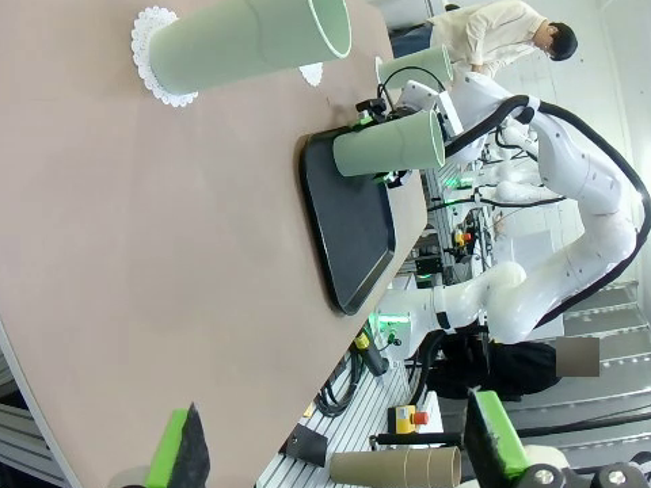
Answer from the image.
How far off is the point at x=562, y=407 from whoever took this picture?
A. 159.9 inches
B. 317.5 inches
A

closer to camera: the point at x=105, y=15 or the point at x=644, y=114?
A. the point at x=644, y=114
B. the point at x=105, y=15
B

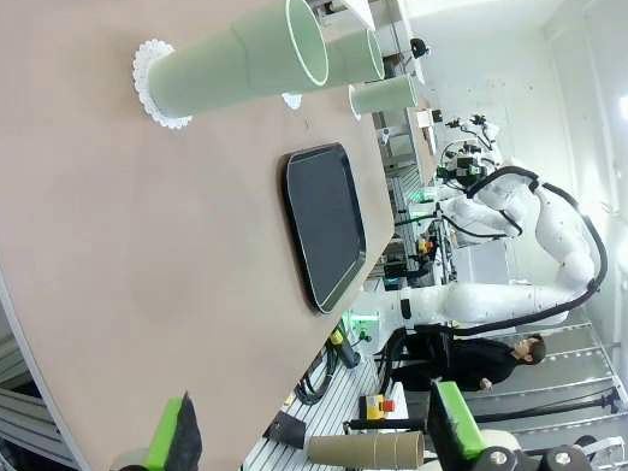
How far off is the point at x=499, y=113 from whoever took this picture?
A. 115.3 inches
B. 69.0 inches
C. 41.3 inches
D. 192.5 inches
D

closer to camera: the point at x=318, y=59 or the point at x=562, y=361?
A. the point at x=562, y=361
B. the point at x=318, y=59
B

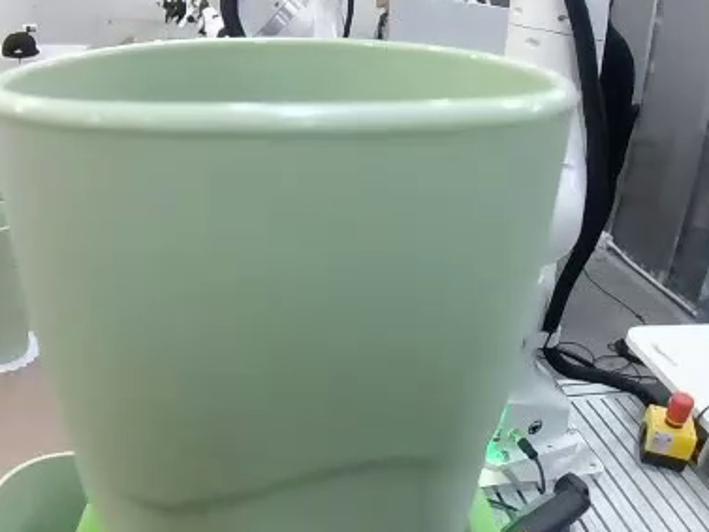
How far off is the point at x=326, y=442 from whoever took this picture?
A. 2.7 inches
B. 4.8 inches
A

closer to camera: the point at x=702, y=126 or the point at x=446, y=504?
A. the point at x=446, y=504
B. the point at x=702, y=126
A

